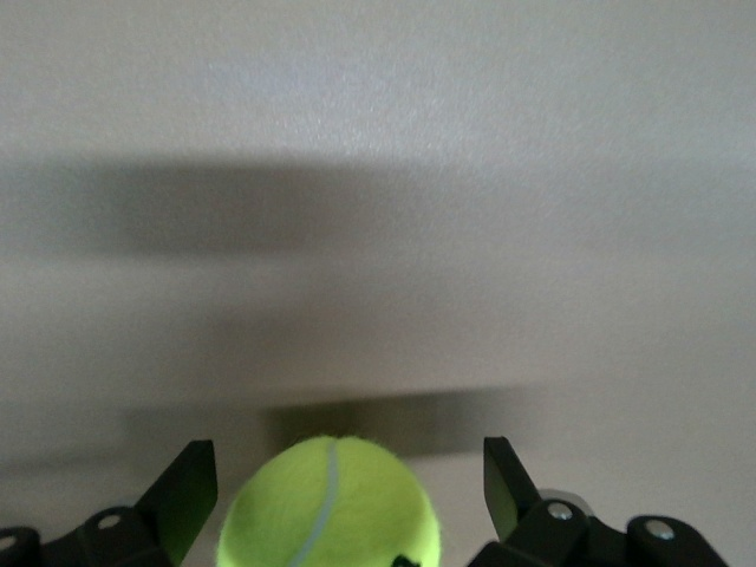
Question: Distance from the end of the fingers to the yellow-green tennis ball, please. Measure in m. Digits only.
Answer: 0.042

